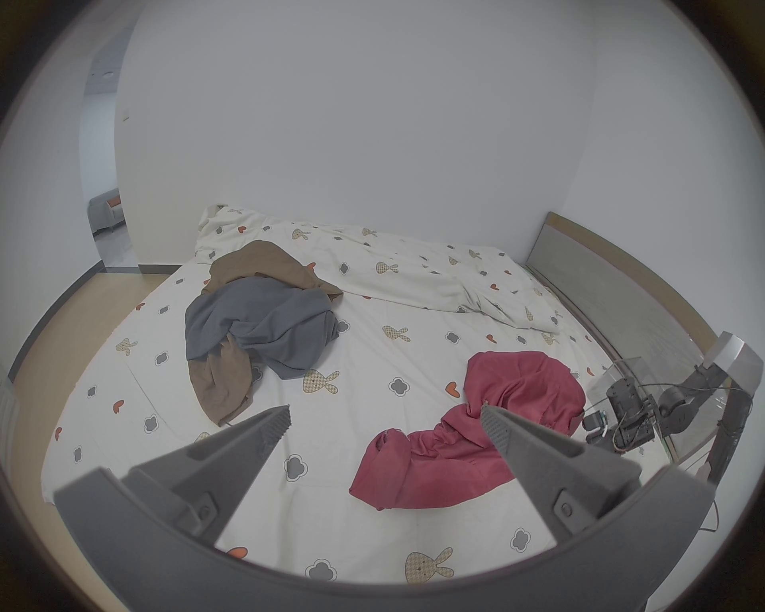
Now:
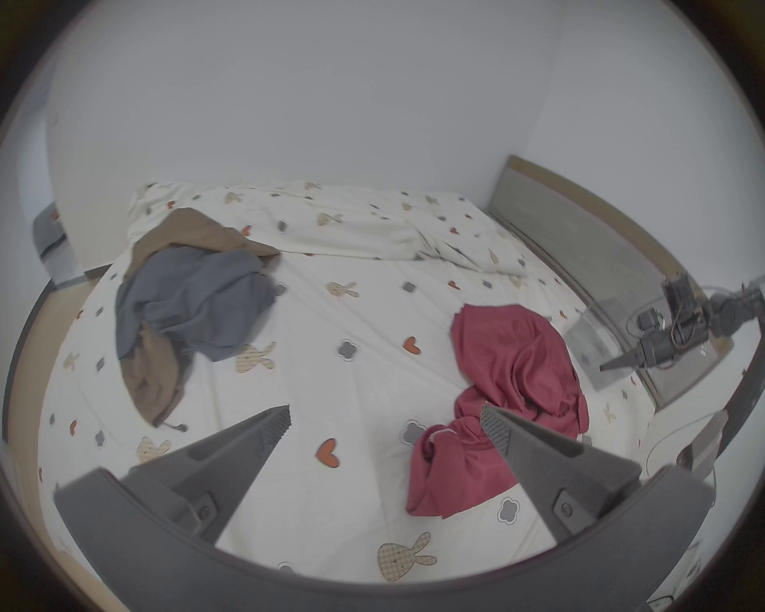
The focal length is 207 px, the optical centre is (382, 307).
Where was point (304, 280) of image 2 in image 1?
[363, 321]
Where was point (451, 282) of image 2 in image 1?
[489, 336]
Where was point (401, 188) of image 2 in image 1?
[447, 241]
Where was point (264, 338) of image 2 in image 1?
[328, 366]
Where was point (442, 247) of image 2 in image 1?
[483, 302]
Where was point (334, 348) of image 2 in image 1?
[389, 384]
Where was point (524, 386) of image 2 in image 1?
hidden
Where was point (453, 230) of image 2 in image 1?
[493, 285]
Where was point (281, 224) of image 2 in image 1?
[343, 266]
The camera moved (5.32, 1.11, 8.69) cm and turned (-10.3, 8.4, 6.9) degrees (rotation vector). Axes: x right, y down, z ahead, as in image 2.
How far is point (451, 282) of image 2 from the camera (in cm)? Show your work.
Same point in image 1: (489, 336)
Lens distortion: too large to triangulate
Depth ~ 60.3 cm
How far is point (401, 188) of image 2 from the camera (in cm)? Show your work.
Same point in image 1: (447, 241)
Lens distortion: too large to triangulate
Depth ~ 100.8 cm
